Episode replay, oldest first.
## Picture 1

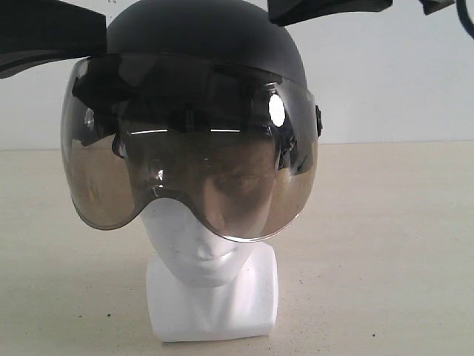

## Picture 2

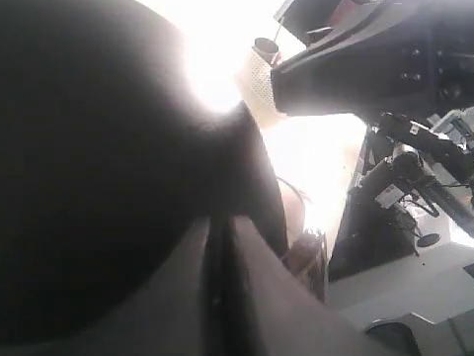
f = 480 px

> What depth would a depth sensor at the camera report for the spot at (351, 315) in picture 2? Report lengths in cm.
135.3
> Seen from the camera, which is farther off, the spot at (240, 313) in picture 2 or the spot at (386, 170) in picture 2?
spot at (386, 170) in picture 2
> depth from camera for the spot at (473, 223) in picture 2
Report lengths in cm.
114.4
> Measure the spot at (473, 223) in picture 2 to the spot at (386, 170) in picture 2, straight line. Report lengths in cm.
22.2
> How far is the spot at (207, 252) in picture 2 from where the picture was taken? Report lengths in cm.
9.8
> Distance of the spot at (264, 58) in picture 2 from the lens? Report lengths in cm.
130.8
